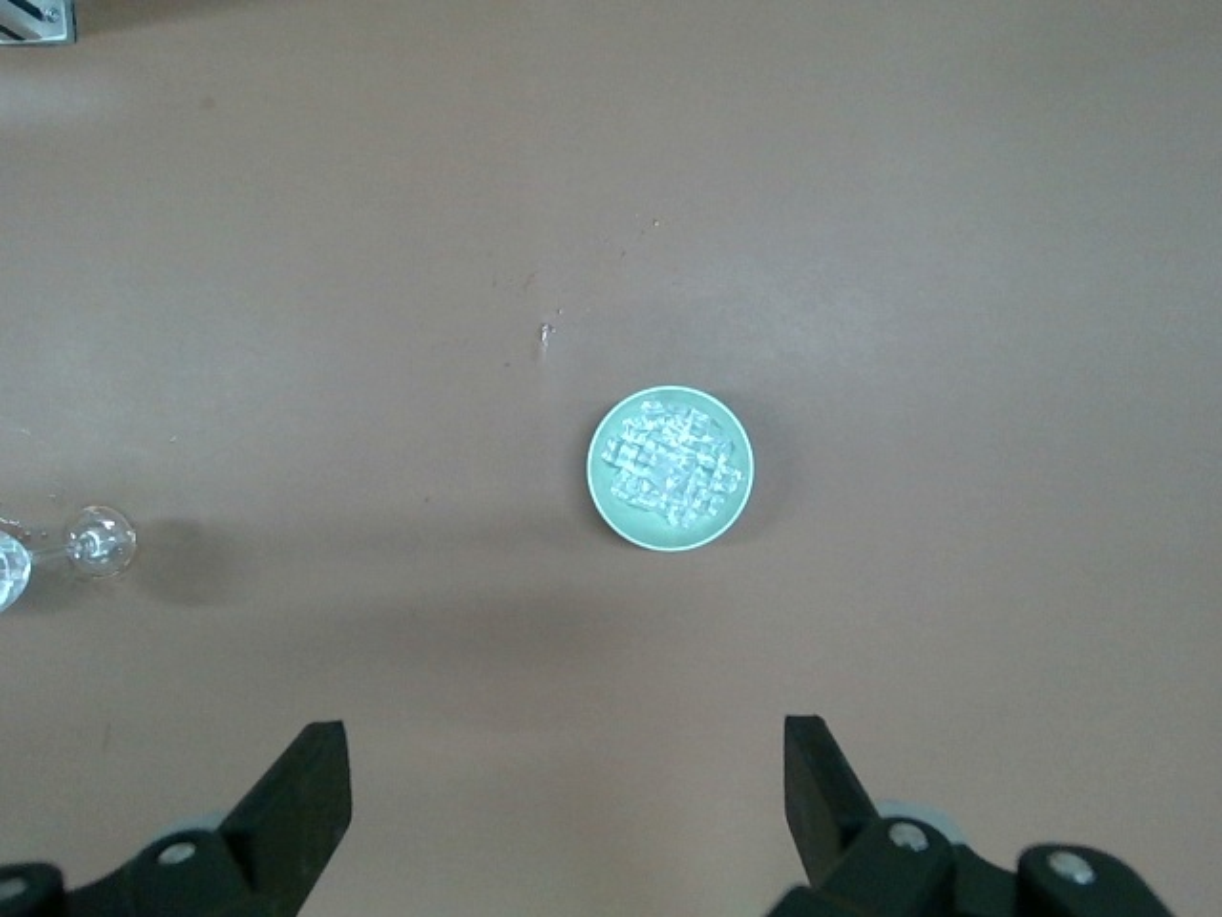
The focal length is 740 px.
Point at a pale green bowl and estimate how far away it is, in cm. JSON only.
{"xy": [642, 526], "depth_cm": 62.7}
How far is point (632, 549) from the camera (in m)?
0.661
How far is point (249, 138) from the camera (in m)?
0.654
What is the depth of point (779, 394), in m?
0.642
